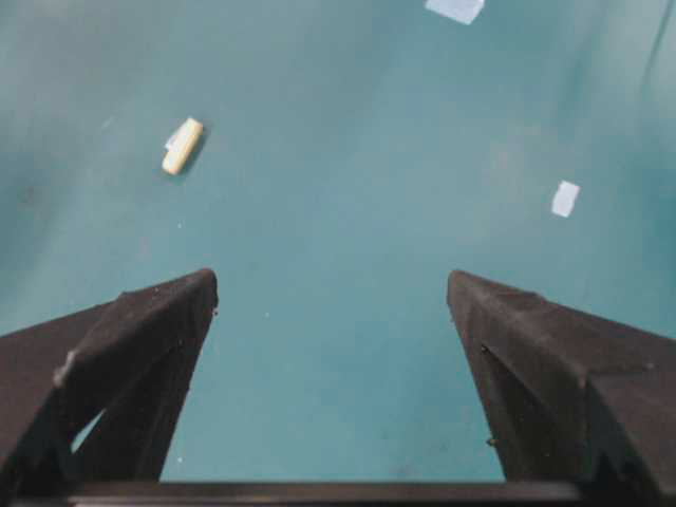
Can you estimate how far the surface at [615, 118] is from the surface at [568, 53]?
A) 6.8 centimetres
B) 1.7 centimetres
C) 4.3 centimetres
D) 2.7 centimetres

C) 4.3 centimetres

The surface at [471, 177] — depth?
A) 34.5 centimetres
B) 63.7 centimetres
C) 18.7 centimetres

A) 34.5 centimetres

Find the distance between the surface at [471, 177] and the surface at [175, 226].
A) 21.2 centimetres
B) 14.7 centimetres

B) 14.7 centimetres

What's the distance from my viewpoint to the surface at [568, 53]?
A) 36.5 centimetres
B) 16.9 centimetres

A) 36.5 centimetres

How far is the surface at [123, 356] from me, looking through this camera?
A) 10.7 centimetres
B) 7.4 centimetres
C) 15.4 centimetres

A) 10.7 centimetres

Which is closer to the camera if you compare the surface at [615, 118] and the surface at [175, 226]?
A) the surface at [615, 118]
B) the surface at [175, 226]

B) the surface at [175, 226]

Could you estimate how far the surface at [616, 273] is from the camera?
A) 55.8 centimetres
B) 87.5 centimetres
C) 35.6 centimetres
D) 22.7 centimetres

C) 35.6 centimetres

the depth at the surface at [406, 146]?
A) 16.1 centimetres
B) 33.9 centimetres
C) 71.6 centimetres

B) 33.9 centimetres

